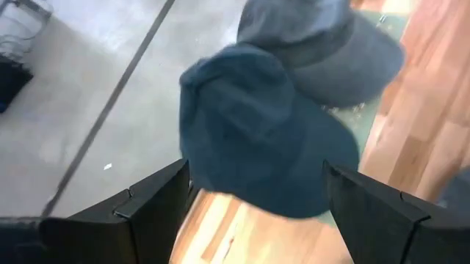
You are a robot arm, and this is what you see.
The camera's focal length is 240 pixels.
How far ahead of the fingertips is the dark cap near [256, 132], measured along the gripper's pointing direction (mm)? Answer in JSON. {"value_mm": 137}
